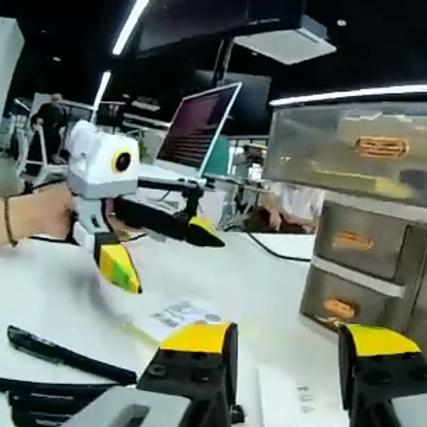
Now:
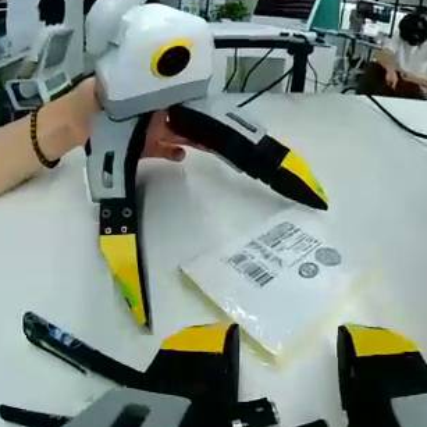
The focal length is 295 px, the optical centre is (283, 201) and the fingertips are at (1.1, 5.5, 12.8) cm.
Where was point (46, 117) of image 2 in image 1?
[18, 205]
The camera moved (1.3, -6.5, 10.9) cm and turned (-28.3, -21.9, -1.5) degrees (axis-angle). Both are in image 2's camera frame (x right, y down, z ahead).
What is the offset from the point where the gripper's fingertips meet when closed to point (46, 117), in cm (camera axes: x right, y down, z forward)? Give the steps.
Match in image 1: (18, 205)
Lens distortion: too large to triangulate
Depth ≈ 19.2 cm
Right of the camera ≈ -21.2 cm
Down from the camera ≈ -7.5 cm
From the fingertips = (right, down, depth) - fingertips = (-21.2, -7.5, 19.2) - (1.1, 5.5, 12.8) = (-22.3, -13.0, 6.4) cm
Between the fingers? no
